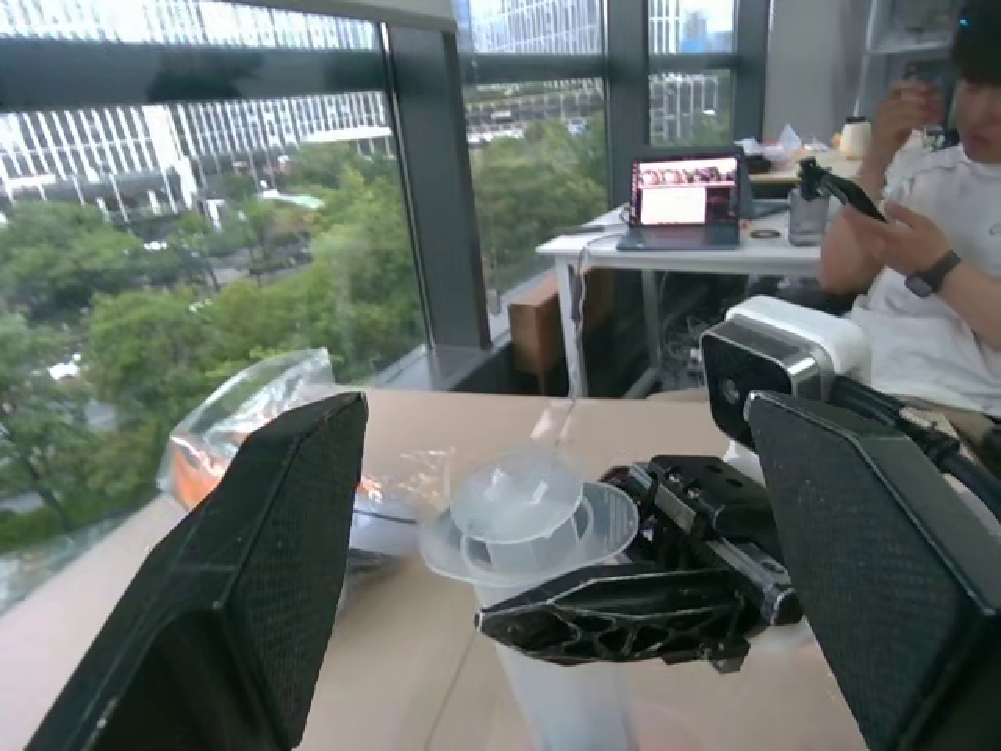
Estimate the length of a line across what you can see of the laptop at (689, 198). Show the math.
Physical span ≈ 26.7 cm
Endpoints: (632, 198), (740, 198)
Span in pixels = 740 - 632 = 108 px
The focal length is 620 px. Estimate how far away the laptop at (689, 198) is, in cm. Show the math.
Depth = focal length · physical span / span in pixels = 620 · 26.7 / 108 = 153.3 cm
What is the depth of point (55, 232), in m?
0.938
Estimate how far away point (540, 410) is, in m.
0.694
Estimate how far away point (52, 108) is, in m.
0.907
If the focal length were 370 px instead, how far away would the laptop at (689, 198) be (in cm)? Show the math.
Depth = focal length · physical span / span in pixels = 370 · 26.7 / 108 = 91.5 cm
